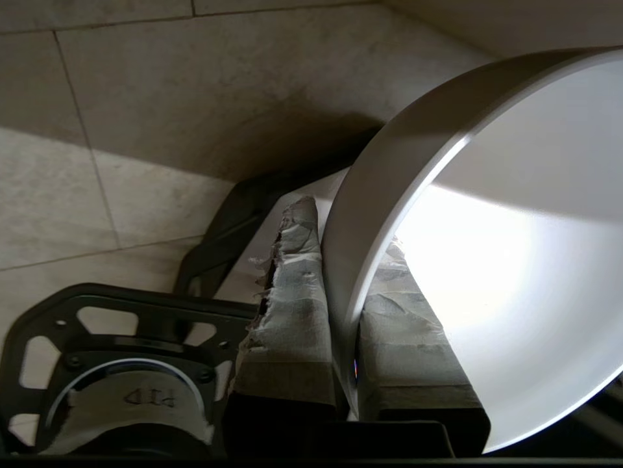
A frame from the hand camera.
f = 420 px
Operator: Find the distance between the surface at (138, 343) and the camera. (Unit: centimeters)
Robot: Around 26.5 cm.
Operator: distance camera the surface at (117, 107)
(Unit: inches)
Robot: Somewhere near 23.3 in.
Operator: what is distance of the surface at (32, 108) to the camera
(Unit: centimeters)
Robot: Estimated at 56.2 cm.
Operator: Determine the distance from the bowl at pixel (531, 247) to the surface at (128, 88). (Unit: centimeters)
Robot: It's about 56.2 cm.
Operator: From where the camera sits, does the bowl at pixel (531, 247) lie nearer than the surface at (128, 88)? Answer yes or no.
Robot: yes
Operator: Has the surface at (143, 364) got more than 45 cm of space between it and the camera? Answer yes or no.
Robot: no
